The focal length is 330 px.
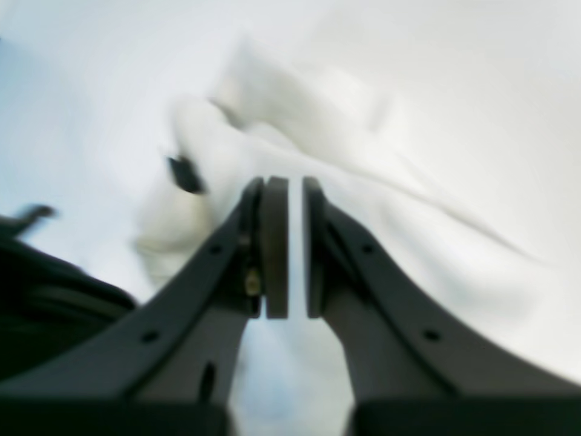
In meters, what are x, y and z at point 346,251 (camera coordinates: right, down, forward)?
(0.014, 0.008, 0.085)

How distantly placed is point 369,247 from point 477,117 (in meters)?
0.17

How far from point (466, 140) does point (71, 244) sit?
0.39 meters

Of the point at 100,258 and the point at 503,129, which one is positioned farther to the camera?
the point at 100,258

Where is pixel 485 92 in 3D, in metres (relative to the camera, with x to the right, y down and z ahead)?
(0.122, -0.079, 0.207)

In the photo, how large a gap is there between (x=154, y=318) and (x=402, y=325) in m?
0.05

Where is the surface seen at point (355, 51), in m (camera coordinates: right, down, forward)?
(0.050, -0.127, 0.252)

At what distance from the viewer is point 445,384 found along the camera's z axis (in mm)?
50

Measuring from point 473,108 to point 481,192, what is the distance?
55 mm

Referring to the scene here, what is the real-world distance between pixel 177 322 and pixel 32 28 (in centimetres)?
65.7

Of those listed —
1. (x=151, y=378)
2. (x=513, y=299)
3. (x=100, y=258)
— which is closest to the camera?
(x=151, y=378)

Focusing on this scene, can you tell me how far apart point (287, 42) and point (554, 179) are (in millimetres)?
220

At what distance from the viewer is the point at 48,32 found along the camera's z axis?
47.7 cm

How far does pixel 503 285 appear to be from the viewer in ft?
0.59

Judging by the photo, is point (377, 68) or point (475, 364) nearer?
point (475, 364)

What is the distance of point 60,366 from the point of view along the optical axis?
0.05 m

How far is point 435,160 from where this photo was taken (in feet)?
0.70

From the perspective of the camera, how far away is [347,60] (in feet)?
0.83

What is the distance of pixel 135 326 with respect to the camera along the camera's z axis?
62mm

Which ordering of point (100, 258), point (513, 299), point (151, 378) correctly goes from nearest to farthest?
point (151, 378)
point (513, 299)
point (100, 258)

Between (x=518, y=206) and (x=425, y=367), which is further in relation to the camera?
(x=518, y=206)

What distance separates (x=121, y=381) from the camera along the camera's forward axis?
0.05m

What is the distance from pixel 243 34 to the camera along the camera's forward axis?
30.5 centimetres
